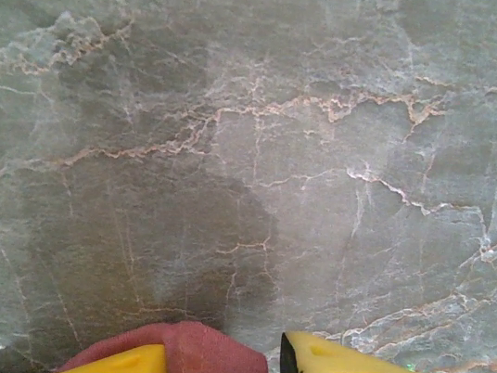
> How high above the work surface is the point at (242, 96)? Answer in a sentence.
Measured up from the work surface, the point at (242, 96) is at 0.0cm.
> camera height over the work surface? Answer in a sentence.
The camera is 8.3cm above the work surface.
